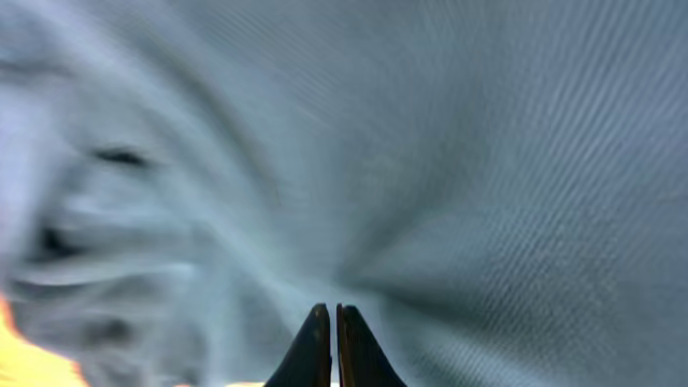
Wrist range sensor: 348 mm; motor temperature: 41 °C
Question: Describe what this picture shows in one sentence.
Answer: A blurry close-up of rumpled blue-grey fabric with fine ridges, with two dark pointed gripper tips at the bottom edge and a patch of bright orange-yellow in the lower left corner.

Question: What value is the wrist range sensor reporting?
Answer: The wrist range sensor is reporting 348 mm.

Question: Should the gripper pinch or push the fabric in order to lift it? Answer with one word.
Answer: Pinch

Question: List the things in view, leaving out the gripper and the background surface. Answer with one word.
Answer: Cloth

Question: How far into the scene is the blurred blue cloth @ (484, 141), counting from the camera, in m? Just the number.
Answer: 0.092

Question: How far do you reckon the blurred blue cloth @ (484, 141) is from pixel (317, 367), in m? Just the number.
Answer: 0.069

